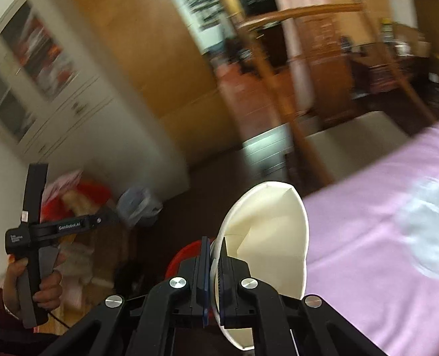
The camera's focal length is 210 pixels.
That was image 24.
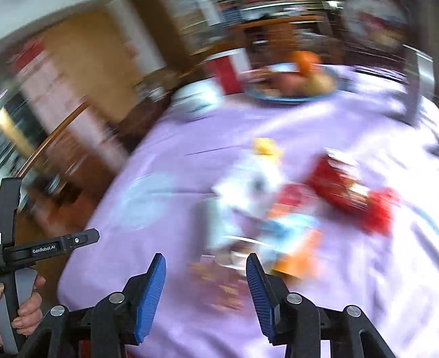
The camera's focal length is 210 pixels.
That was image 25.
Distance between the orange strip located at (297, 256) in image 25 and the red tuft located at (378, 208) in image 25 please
Somewhere around 0.142 m.
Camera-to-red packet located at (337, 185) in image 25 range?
It's about 0.263 m away.
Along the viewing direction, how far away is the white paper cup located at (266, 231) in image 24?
About 0.142 m from the camera.
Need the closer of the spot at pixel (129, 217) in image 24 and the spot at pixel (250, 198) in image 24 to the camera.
Should be the spot at pixel (250, 198) in image 24.
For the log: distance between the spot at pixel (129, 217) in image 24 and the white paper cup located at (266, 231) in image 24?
Straight line: 1.240 m.
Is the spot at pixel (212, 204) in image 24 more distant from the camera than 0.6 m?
Yes
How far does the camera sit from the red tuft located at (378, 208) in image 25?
About 0.219 m from the camera.
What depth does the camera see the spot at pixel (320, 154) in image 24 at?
Somewhere near 0.632 m.
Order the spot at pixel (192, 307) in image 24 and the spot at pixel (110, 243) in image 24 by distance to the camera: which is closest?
The spot at pixel (192, 307) in image 24.
